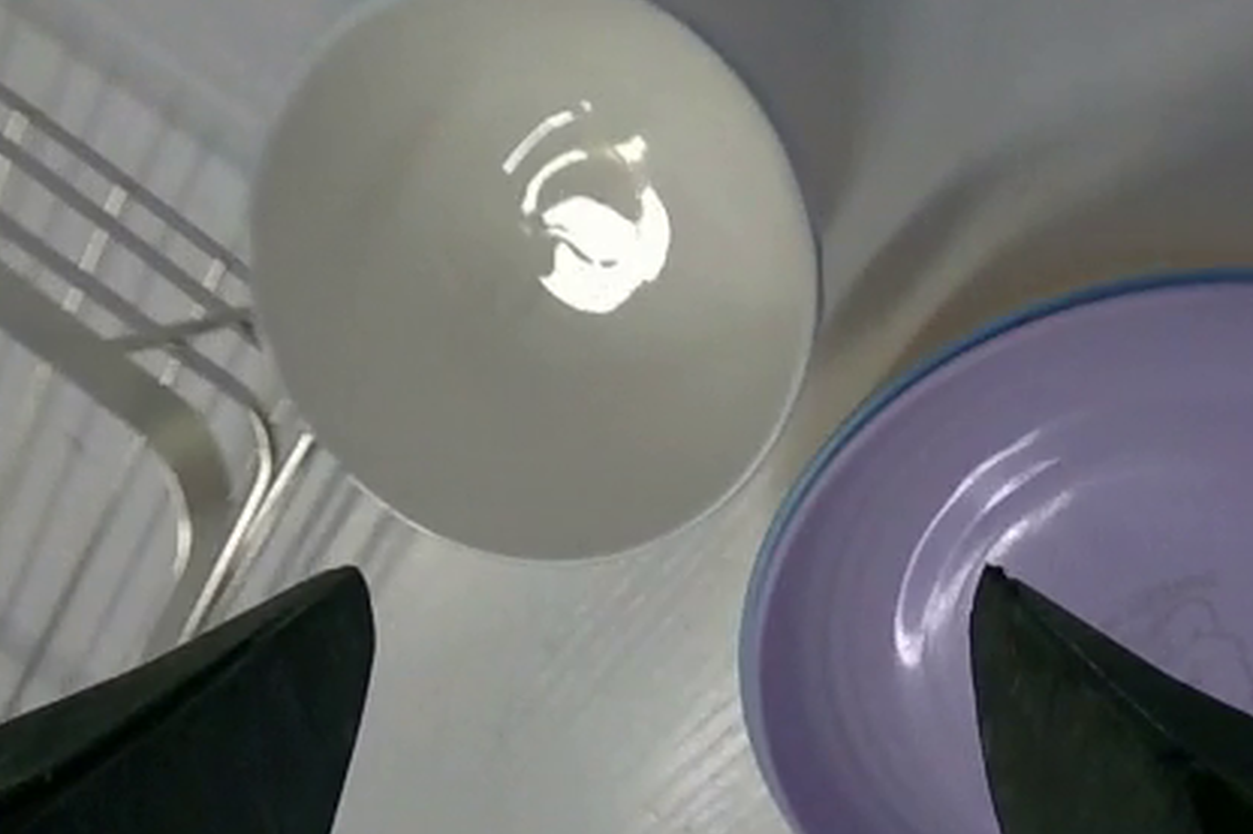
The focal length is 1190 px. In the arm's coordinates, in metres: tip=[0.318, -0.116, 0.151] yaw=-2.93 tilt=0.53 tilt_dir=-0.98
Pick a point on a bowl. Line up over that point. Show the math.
Bowl: at (531, 251)
Where the gripper would land: (779, 387)
Gap right in the image ≈ -0.071 m
Gap up in the image ≈ 0.010 m
Image right, in the arm's axes = (cos(yaw), sin(yaw)) = (cos(-2.93), sin(-2.93)) = (-0.978, -0.210)
Image up, in the arm's axes = (-sin(yaw), cos(yaw)) = (0.210, -0.978)
Move = gap right * image right + gap up * image up = -0.071 * (-0.978, -0.210) + 0.010 * (0.210, -0.978) = (0.072, 0.005) m
New position = tip + move = (0.318, -0.116) + (0.072, 0.005) = (0.390, -0.111) m
Length of the move = sqrt(0.072^2 + 0.005^2) = 0.072 m
Already lined up (within 0.02 m)? 0.072 >= 0.02, so no
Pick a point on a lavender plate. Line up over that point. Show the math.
Lavender plate: at (1227, 555)
Where the gripper would land: (779, 387)
Gap right in the image ≈ 0.094 m
Gap up in the image ≈ -0.045 m
Image right, in the arm's axes = (cos(yaw), sin(yaw)) = (cos(-2.93), sin(-2.93)) = (-0.978, -0.210)
Image up, in the arm's axes = (-sin(yaw), cos(yaw)) = (0.210, -0.978)
Move = gap right * image right + gap up * image up = 0.094 * (-0.978, -0.210) + (-0.045) * (0.210, -0.978) = (-0.101, 0.024) m
New position = tip + move = (0.318, -0.116) + (-0.101, 0.024) = (0.217, -0.092) m
Length of the move = sqrt((-0.101)^2 + 0.024^2) = 0.104 m
Already lined up (within 0.02 m)? 0.104 >= 0.02, so no
